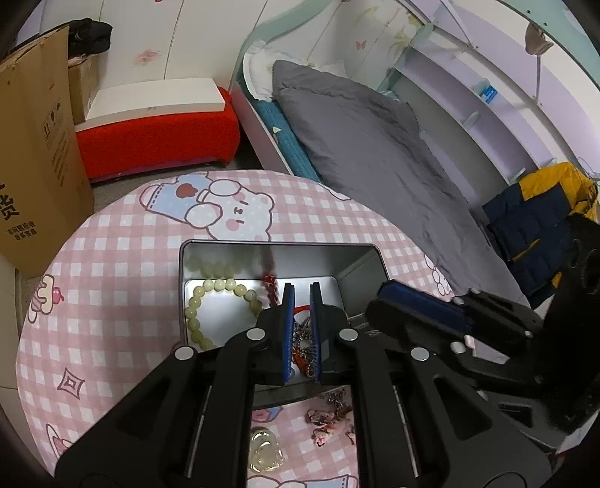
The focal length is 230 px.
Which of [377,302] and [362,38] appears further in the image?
[362,38]

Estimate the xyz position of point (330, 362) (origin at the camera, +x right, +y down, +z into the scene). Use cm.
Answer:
(1.0, 4.3, 6.8)

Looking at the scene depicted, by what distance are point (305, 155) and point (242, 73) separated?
602 mm

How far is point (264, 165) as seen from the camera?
89.9 cm

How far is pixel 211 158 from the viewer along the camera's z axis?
1036 mm

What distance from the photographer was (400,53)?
1.235 meters

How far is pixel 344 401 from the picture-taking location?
158 millimetres

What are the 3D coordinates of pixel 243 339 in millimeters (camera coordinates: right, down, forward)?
(-21, 38, 75)

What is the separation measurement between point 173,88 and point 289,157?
0.680 m

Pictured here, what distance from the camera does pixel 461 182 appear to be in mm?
1232

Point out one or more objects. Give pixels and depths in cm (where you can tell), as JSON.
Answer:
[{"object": "open metal tin", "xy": [225, 249], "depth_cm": 13.3}, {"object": "pink checked table", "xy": [113, 262], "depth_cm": 14.2}, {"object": "pale bead bracelet", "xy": [210, 300]}, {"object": "silver chain", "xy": [305, 343]}]

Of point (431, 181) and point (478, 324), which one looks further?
point (431, 181)

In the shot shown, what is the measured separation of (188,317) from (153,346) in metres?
0.038

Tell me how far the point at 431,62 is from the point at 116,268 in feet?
6.278

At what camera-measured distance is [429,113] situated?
1.323 metres

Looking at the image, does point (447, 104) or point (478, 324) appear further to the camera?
point (447, 104)

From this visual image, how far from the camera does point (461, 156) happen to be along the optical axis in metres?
1.196

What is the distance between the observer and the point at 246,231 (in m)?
0.210
